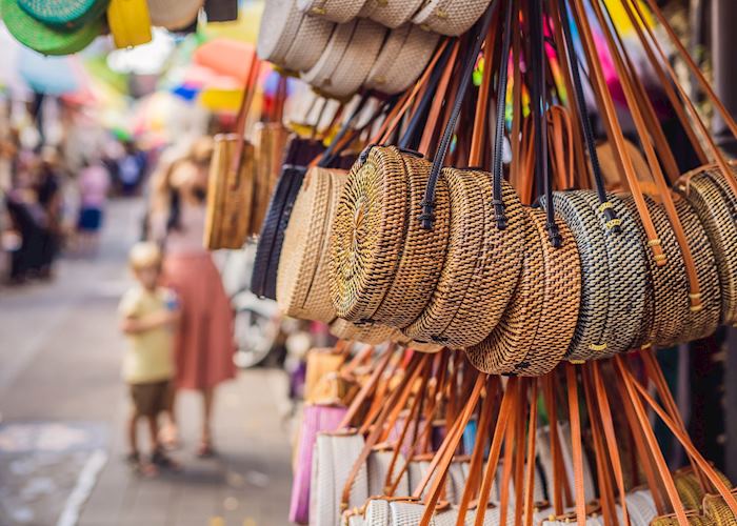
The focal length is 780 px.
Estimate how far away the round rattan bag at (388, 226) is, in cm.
110.2
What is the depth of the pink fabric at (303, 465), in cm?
172.4
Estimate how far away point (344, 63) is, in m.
1.44
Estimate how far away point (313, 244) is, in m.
1.38
